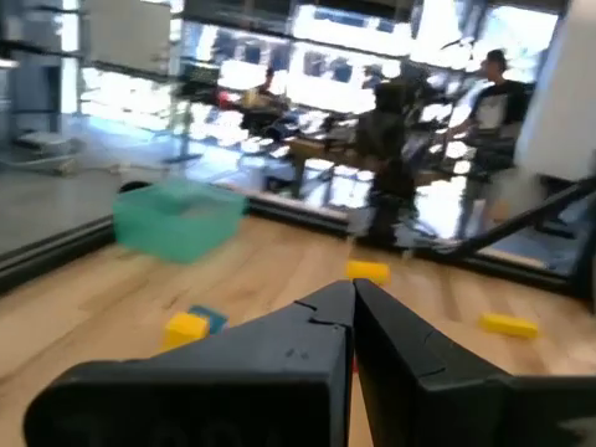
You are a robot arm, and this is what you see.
From the camera, how far is the point at (x=317, y=306)? -> around 8.7cm
Which lies at the greater depth: the point at (x=80, y=284) or the point at (x=80, y=87)? -> the point at (x=80, y=87)
Say the depth of the point at (x=350, y=52). -> around 356.0cm
Tell me how far into the scene the point at (x=587, y=245) sits, measured from the camera. -> around 67.0cm
Is the point at (x=532, y=301) located more distant from the camera compared to the point at (x=80, y=157)? Reply YES or NO. -> NO
